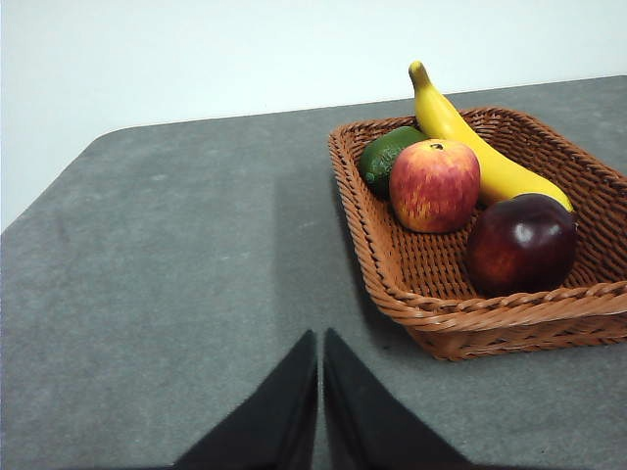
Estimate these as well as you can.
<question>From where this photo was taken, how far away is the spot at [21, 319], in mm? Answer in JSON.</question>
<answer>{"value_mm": 326}</answer>
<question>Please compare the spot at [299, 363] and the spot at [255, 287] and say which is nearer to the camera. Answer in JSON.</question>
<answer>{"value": "spot at [299, 363]"}</answer>
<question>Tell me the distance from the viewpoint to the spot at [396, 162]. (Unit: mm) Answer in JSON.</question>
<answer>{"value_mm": 348}</answer>
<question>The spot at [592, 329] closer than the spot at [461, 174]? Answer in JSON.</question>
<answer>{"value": true}</answer>
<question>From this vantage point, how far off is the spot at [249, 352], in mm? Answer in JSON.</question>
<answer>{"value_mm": 282}</answer>
